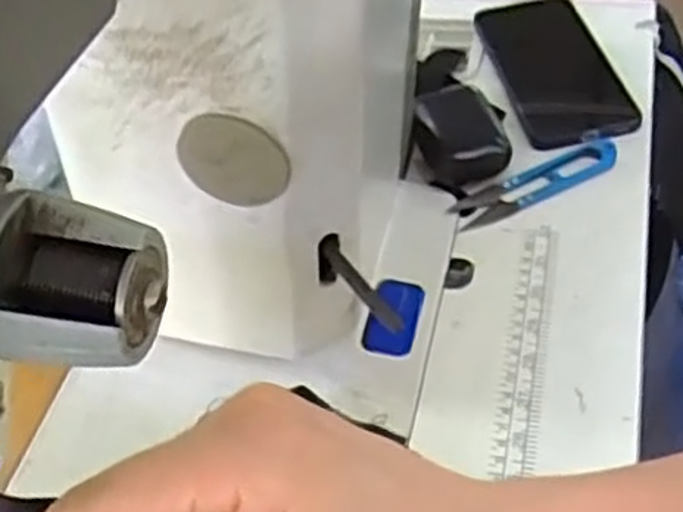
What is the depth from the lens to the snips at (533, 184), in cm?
59.1
